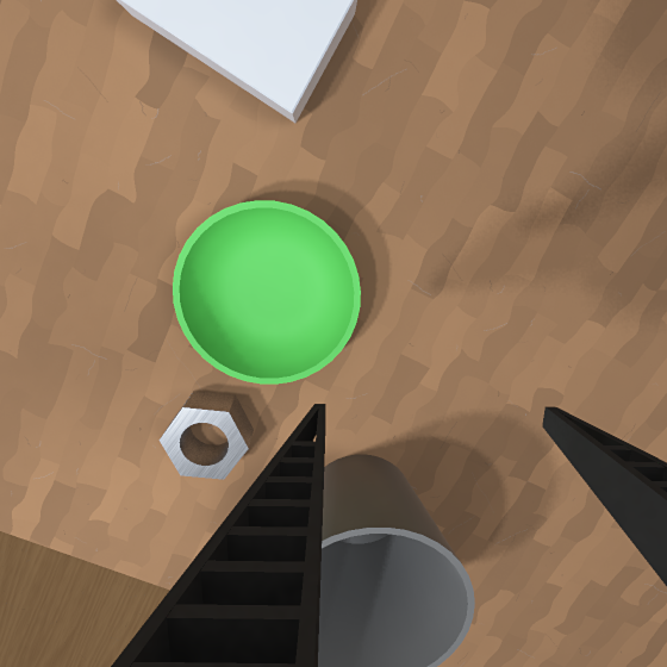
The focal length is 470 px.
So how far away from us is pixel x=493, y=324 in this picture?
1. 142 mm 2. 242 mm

2

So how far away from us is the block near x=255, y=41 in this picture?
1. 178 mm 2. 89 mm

1

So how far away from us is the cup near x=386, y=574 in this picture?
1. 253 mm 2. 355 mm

1

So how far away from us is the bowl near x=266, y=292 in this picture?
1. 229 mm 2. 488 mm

1

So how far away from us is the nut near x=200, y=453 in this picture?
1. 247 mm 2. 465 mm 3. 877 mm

1

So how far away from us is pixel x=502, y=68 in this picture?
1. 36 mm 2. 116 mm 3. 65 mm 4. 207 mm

4

